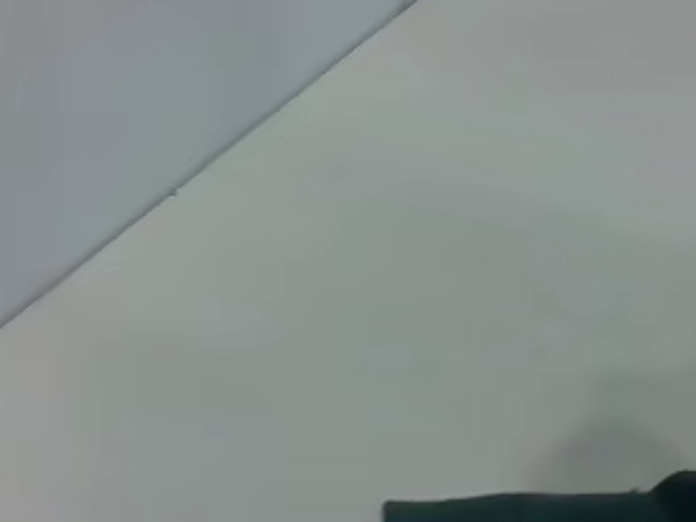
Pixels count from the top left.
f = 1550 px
Point column 574, row 31 is how far from point column 1, row 171, in millimetres? No need to be exact. Reply in plain English. -> I'd say 288 millimetres.
the depth at point column 345, row 268, in millimetres? No need to be exact. Reply in plain English. -> Somewhere near 558 millimetres.
Checking: how far is point column 574, row 31 from my camera right now, in millimetres? No need to be exact. Reply in plain English. -> The depth is 684 millimetres.
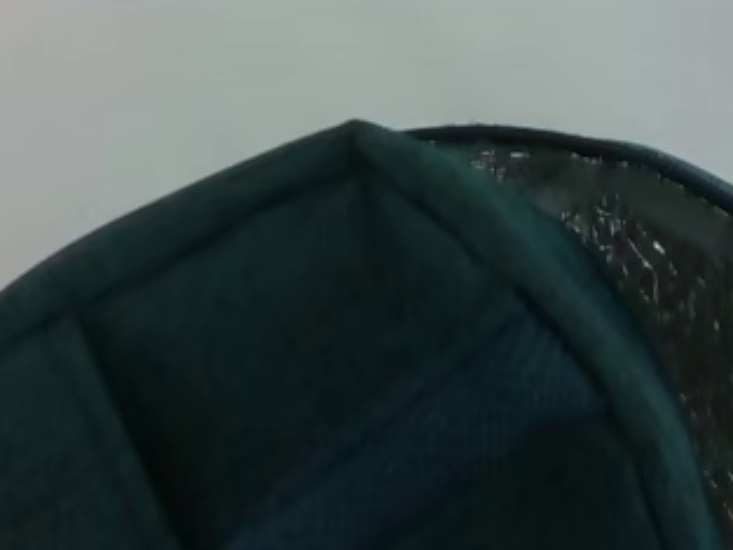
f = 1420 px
Point column 621, row 87 is how far from point column 551, row 87, in millimetres? No need to be exact. Reply in plain English. -> I'd say 56 millimetres.
the depth at point column 338, row 22, in millimetres? No need to be exact. Reply in plain English. -> Somewhere near 575 millimetres.
Checking: how far is point column 621, row 87 from my camera right now, in millimetres? No need to be exact. Reply in plain English. -> The depth is 687 millimetres.
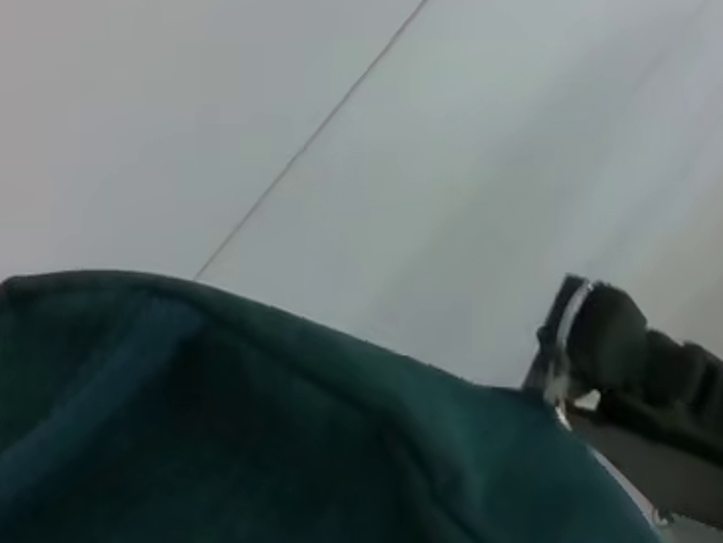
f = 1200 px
Point column 625, row 273 is how far from point column 700, row 48, in millimetres? No need to be exact. Reply in plain English. -> I'd say 310 millimetres.
the depth at point column 245, row 285, in millimetres? No need to be exact. Reply in plain English. -> Somewhere near 761 millimetres.
Checking: how far is point column 226, row 186 from my camera right now, in millimetres? No need to be exact. Reply in plain English. -> The depth is 685 millimetres.
